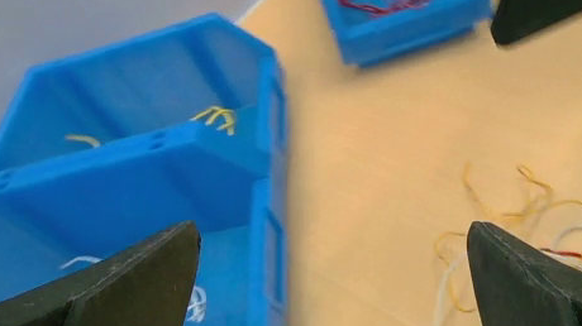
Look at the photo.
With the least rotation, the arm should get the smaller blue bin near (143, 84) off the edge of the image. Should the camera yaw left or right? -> right
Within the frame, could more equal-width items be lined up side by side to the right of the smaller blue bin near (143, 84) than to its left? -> yes
